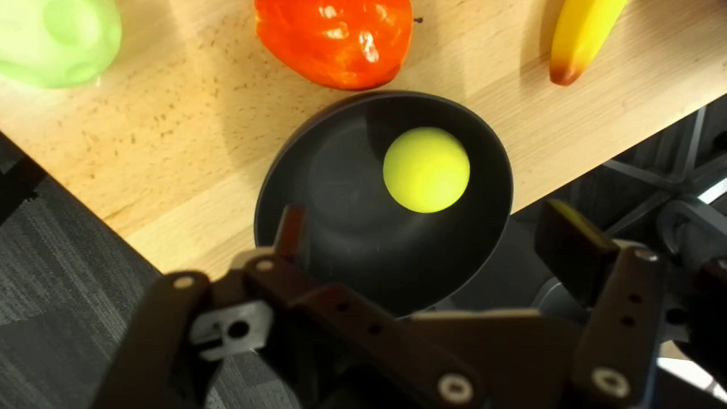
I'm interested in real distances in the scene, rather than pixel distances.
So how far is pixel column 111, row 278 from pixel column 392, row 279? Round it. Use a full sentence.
Pixel column 392, row 279 lies at a distance from pixel column 111, row 278 of about 45 in.
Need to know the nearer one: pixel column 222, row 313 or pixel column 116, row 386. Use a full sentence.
The nearer to the camera, of pixel column 222, row 313 and pixel column 116, row 386, is pixel column 116, row 386.
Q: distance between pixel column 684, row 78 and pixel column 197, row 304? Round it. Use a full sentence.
From pixel column 684, row 78 to pixel column 197, row 304 it is 16 in.
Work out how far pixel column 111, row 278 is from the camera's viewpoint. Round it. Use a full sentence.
Looking through the camera, pixel column 111, row 278 is about 47 in away.
